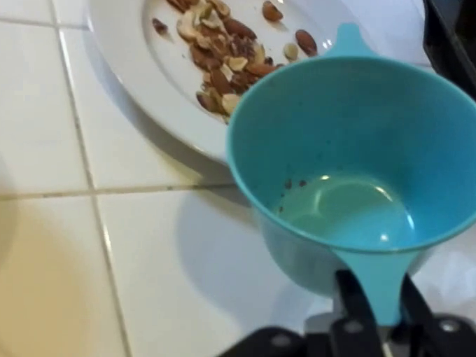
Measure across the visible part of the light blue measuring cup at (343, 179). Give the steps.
Physical size ≈ 9.1 cm
Edges: (277, 262), (430, 73)
Size in pixels = sqrt((430 - 277)^2 + (262 - 73)^2) = 243 px
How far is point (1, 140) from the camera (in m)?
0.25
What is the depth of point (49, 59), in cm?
28.5
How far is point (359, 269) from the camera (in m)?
0.15
